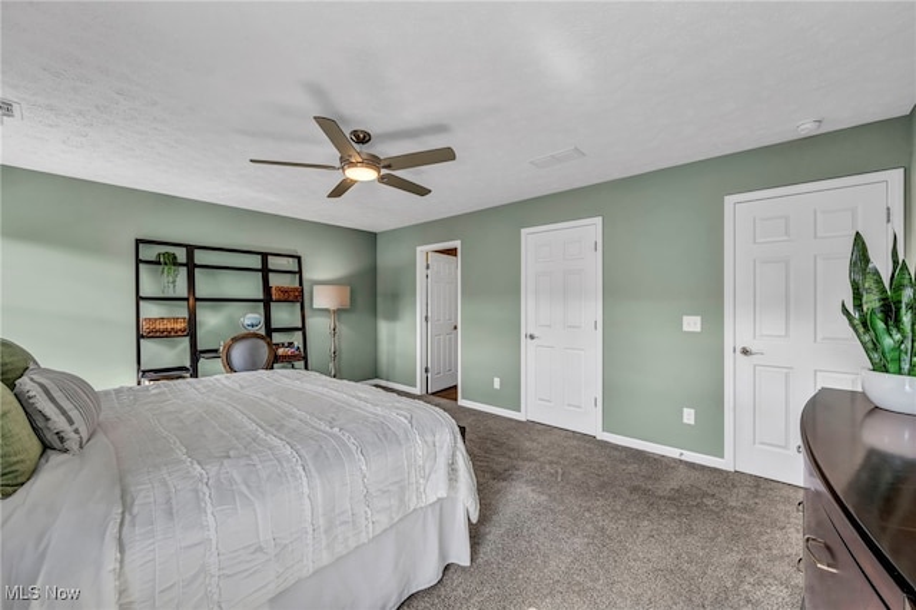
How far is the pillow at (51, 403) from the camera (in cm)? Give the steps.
Edge pixels: (18, 401), (101, 401)
Actual size ≈ 28.5 cm
Size in the image = 101 - 18 = 83 px
Focal length ≈ 370 px
Depth = focal length · actual size / size in the image = 370 · 28.5 / 83 = 127.0 cm
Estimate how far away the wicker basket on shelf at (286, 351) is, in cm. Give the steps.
Edge pixels: (275, 352), (302, 352)
Actual size ≈ 33.6 cm
Size in the image = 302 - 275 = 27 px
Depth = focal length · actual size / size in the image = 370 · 33.6 / 27 = 460.4 cm
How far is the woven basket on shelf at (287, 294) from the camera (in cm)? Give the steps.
Edge pixels: (271, 293), (302, 294)
Actual size ≈ 39.7 cm
Size in the image = √((302 - 271)² + (294 - 293)²) = 31 px
Depth = focal length · actual size / size in the image = 370 · 39.7 / 31 = 473.8 cm
